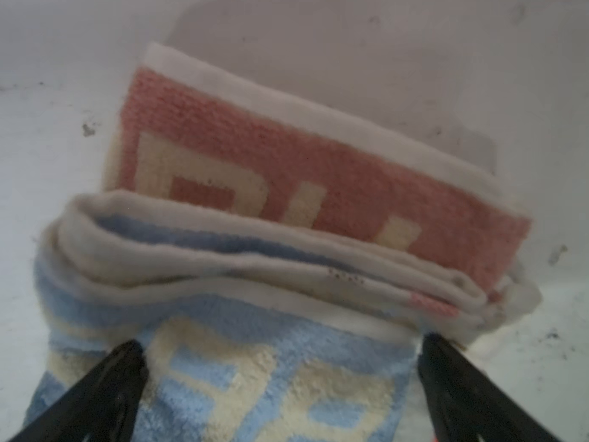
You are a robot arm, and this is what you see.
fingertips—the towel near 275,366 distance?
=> 12 mm
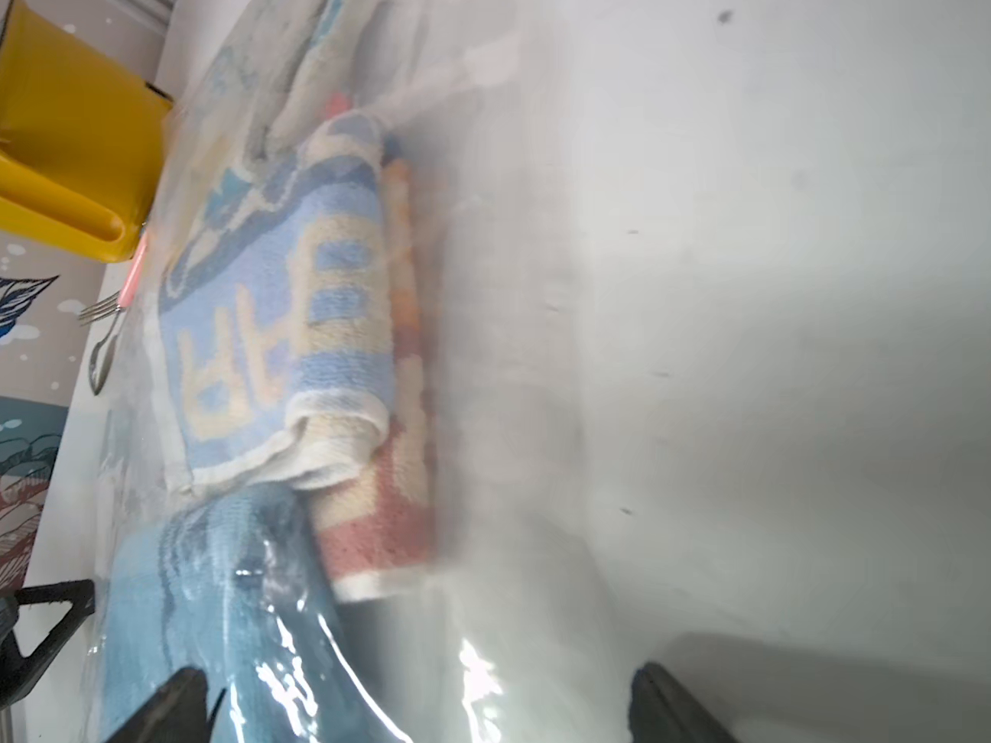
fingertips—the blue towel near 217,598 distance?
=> 77 mm
